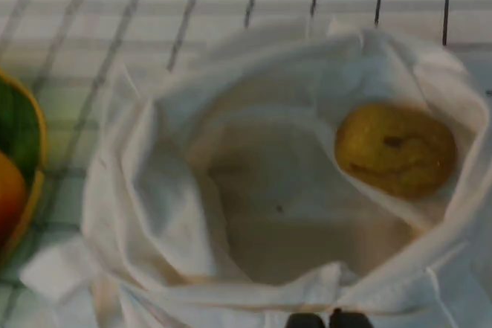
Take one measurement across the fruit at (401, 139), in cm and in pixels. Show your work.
True span ≈ 5.2 cm
Endpoints: (377, 189), (416, 108)
Apparent span = sqrt((416 - 377)^2 + (189 - 108)^2) = 90 px
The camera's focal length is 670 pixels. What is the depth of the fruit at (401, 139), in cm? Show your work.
Distance = focal length * true span / apparent span = 670 * 5.2 / 90 = 38.7 cm
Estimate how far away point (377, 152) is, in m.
0.37
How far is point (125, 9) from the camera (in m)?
0.55
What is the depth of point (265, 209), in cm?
41.1
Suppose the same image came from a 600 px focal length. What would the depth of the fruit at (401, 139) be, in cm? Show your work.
Distance = focal length * true span / apparent span = 600 * 5.2 / 90 = 34.7 cm
